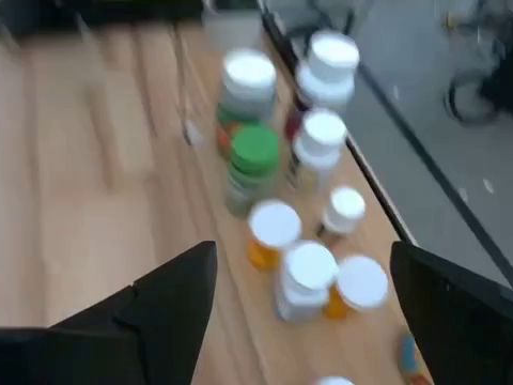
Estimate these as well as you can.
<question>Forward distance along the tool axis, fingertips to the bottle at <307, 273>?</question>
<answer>13.5 centimeters</answer>
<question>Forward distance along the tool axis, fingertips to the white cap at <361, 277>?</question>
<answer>15.3 centimeters</answer>
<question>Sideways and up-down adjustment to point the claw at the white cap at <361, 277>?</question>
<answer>6.1 centimeters to the right; 11.2 centimeters down</answer>
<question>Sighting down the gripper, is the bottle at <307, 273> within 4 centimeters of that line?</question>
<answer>no</answer>
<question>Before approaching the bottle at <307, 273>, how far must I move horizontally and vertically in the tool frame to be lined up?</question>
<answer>1.4 centimeters to the right; 9.6 centimeters down</answer>
